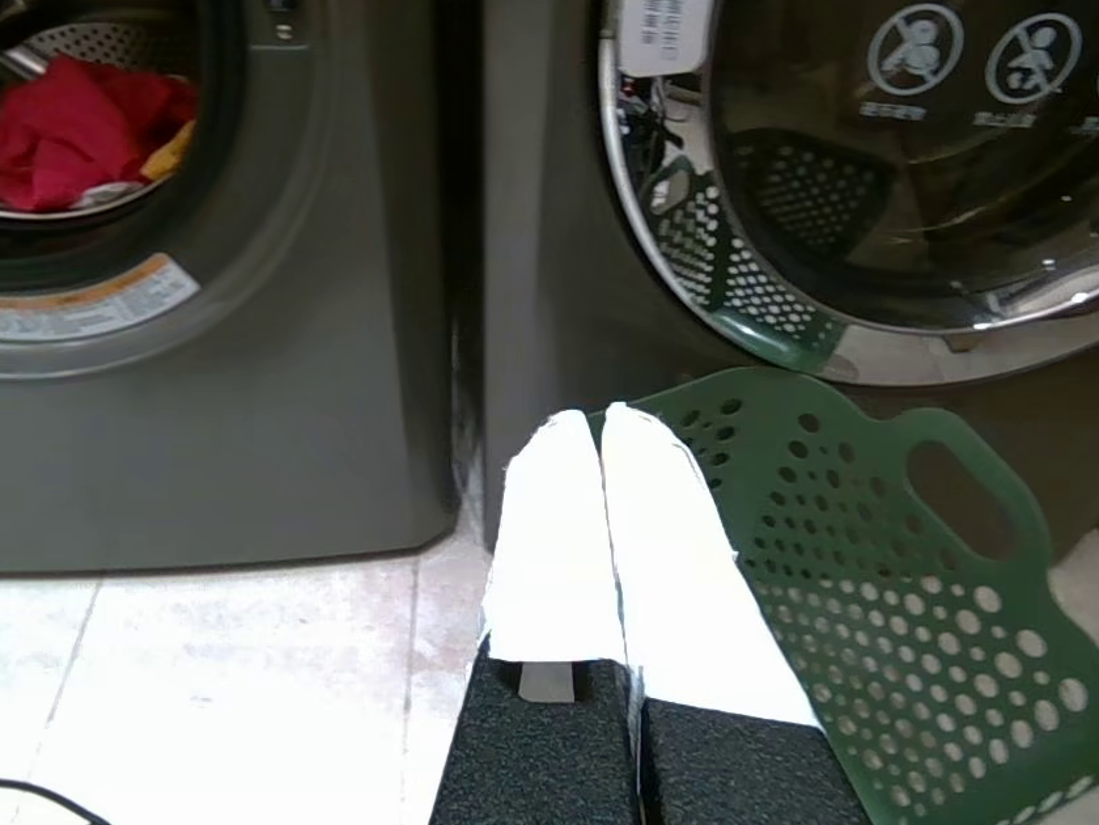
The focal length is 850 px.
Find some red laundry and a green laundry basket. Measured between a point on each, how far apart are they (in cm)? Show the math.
Red laundry: pixel (85, 122), depth ≈ 68.0 cm
Green laundry basket: pixel (958, 678), depth ≈ 63.0 cm
Offset across the image ≈ 80.2 cm
Depth offset = 68.0 - 63.0 = 5.0 cm
Distance = √(offset across the image² + depth offset²) = √(80.2² + 5.0²) = 80.4 cm
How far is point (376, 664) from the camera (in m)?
0.815
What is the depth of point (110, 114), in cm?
68.3
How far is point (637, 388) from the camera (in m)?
0.694
